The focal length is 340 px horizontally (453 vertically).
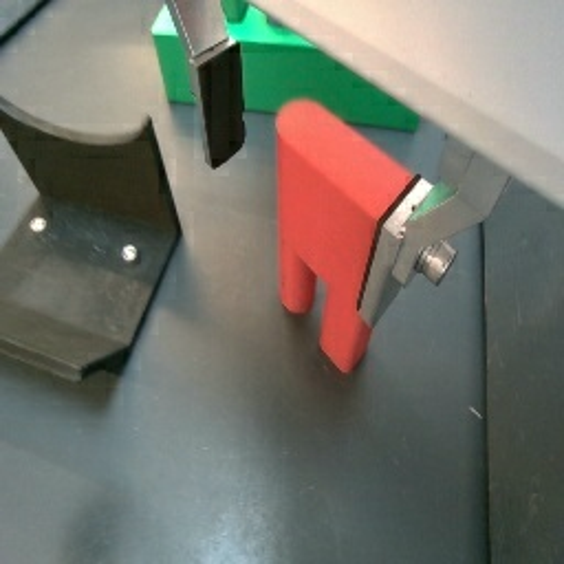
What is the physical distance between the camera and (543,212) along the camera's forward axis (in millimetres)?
209

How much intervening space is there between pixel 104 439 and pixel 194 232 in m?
0.119

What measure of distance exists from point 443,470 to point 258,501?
3.87 inches

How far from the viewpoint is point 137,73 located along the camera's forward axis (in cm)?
34.9

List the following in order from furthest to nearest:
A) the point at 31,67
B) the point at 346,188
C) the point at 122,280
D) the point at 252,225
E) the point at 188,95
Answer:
the point at 31,67 > the point at 188,95 > the point at 252,225 > the point at 122,280 > the point at 346,188

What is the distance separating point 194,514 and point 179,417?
0.132 ft

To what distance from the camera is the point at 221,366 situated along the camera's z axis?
0.685 feet

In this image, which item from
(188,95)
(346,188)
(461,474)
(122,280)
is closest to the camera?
(346,188)

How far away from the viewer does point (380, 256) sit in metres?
0.131

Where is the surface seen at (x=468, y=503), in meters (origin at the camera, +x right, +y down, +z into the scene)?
(0.098, 0.085, 0.173)

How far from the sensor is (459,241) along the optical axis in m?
0.245

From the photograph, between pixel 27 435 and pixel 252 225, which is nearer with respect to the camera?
pixel 27 435

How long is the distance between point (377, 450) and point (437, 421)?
0.037m

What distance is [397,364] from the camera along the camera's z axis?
0.677ft

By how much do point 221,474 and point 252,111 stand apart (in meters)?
0.236

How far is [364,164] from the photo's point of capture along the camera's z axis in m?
0.134

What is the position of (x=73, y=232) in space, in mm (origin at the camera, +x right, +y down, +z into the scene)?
(-147, -27, 249)

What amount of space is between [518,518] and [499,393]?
0.047 m

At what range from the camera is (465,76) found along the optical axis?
5.9 cm

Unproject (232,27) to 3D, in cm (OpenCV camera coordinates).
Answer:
(-3.6, -15.9, 28.4)

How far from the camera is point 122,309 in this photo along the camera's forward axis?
220 mm

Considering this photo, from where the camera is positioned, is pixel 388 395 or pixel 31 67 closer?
pixel 388 395

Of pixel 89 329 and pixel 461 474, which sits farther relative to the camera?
pixel 89 329
